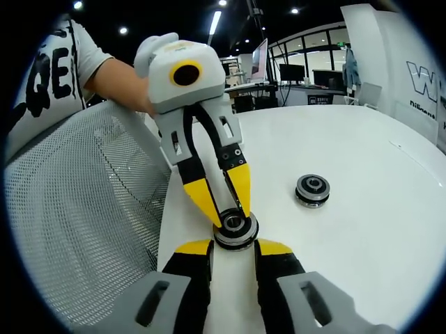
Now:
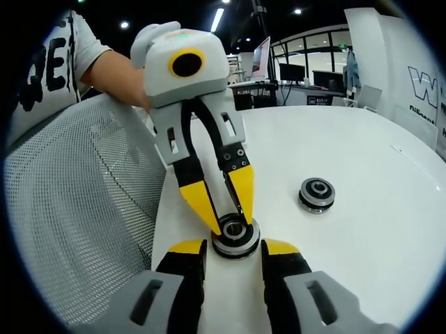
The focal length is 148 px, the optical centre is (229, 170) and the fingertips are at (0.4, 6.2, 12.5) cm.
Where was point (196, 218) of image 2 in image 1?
[199, 213]
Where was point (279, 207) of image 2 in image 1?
[275, 202]
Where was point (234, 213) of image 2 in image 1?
[234, 208]
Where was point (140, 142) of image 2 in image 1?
[144, 145]
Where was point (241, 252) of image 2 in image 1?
[240, 243]
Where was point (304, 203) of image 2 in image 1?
[301, 198]
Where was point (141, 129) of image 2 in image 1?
[144, 132]
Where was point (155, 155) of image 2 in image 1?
[160, 157]
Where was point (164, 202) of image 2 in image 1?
[170, 200]
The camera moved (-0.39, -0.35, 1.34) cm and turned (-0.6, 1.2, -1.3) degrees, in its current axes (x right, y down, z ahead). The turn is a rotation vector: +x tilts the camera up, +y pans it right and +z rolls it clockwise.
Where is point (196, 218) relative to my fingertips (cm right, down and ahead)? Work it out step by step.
Same point in image 1: (199, 213)
Lens distortion: small
Without the rotation = (199, 213) rotated by (0.6, -1.2, 1.3) degrees = (195, 211)
Parallax in y = 211 - 218 = -7 px, too small to triangulate
Depth by eye ~ 15.6 cm
Right of the camera ~ -3.7 cm
Down from the camera ~ 5.3 cm
From the fingertips = (right, down, depth) - fingertips = (-3.7, 5.3, 15.6) - (0.4, 6.2, 12.5) = (-4.1, -0.9, 3.1) cm
Between the fingers? no
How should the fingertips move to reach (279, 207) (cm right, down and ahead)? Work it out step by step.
Same point in image 1: (275, 202)
Lens distortion: small
Without the rotation = (275, 202) rotated by (0.6, -1.2, 1.3) degrees = (271, 201)
Parallax in x = 271 - 279 = -8 px, too small to triangulate
Depth by eye ~ 15.3 cm
Right of the camera ~ 5.4 cm
Down from the camera ~ 4.0 cm
From the fingertips = (right, down, depth) - fingertips = (5.4, 4.0, 15.3) - (0.4, 6.2, 12.5) = (5.0, -2.2, 2.8) cm
Between the fingers? no
